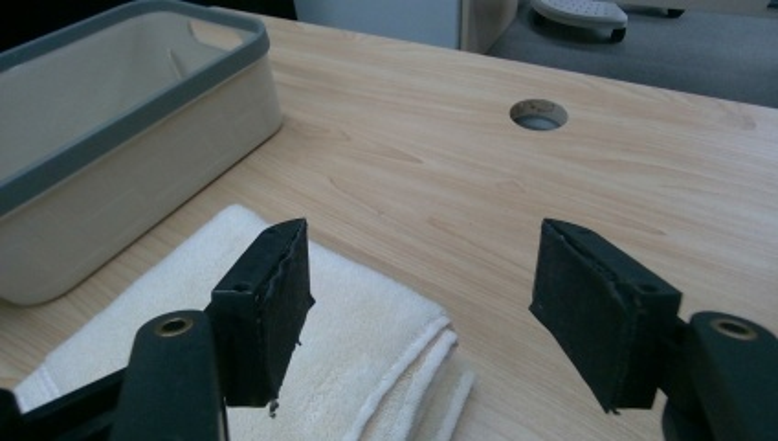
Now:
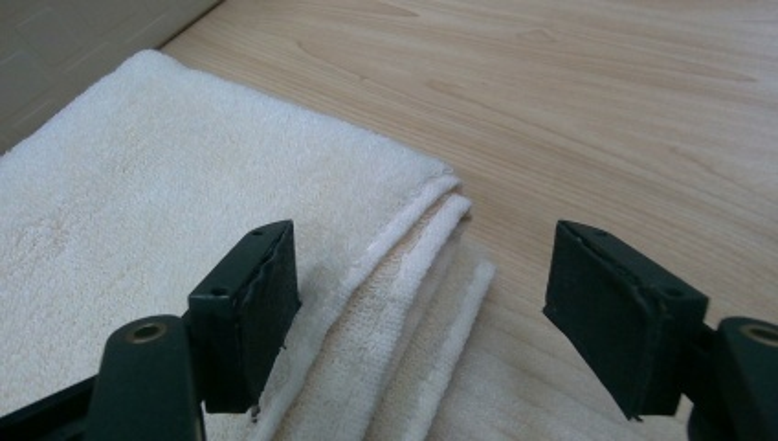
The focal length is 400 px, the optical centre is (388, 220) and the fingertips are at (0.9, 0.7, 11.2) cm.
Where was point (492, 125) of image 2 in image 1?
[476, 259]
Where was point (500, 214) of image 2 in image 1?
[480, 331]
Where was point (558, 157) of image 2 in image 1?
[524, 287]
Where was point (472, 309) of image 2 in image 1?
[458, 406]
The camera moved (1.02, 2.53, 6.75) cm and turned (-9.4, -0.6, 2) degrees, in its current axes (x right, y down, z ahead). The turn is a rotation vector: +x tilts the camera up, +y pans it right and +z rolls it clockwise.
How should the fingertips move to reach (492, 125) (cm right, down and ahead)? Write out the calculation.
Match in image 1: (476, 259)
Lens distortion: small
Corrected for the turn = (476, 259) rotated by (9.4, 0.6, -2) degrees = (480, 190)
Parallax in y = 190 − 125 = 65 px
Pixels from centre = 190 − 220 = -30 px
Depth = (focal length × move down − pixels from centre × move ahead) ÷ parallax = (400 × 2.53 − (-30) × 6.75) ÷ 65 = (1012 − (-202.5)) ÷ 65 = 1214.5 ÷ 65 = 18.7 cm
Right of the camera = (x − centre x) × depth ÷ focal length = (492 − 388) × 18.7 ÷ 400 = 4.9 cm
Down from the camera = (y − centre y) × depth ÷ focal length = (125 − 220) × 18.7 ÷ 400 = -4.4 cm
From the fingertips = (right, down, depth) − fingertips = (4.9, -4.4, 18.7) − (0.9, 0.7, 11.2) = (4.0, -5.1, 7.5) cm
Is that point where the fingertips would close? no
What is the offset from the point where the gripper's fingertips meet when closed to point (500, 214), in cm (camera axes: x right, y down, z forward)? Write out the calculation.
Match in image 1: (480, 331)
Lens distortion: small
Corrected for the turn = (480, 331) rotated by (9.4, 0.6, -2) degrees = (484, 260)
Parallax in y = 260 − 214 = 46 px
Pixels from centre = 260 − 220 = 40 px
Depth = (focal length × move down − pixels from centre × move ahead) ÷ parallax = (400 × 2.53 − 40 × 6.75) ÷ 46 = (1012 − 270) ÷ 46 = 742 ÷ 46 = 16.1 cm
Right of the camera = (x − centre x) × depth ÷ focal length = (500 − 388) × 16.1 ÷ 400 = 4.5 cm
Down from the camera = (y − centre y) × depth ÷ focal length = (214 − 220) × 16.1 ÷ 400 = -0.2 cm
From the fingertips = (right, down, depth) − fingertips = (4.5, -0.2, 16.1) − (0.9, 0.7, 11.2) = (3.6, -0.9, 4.9) cm
Is that point where the fingertips would close? no
